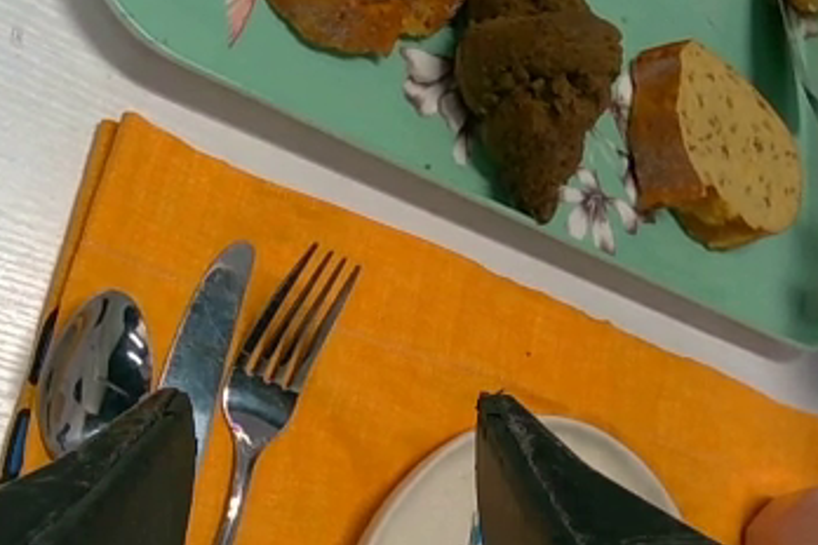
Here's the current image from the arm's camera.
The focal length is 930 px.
### Give the along-axis distance from the fingertip plane to the fork at <247, 419>. I need it in cm. No need to be exact.
8

### Would the gripper have to move left or right to meet the fork at <247, 419>?
left

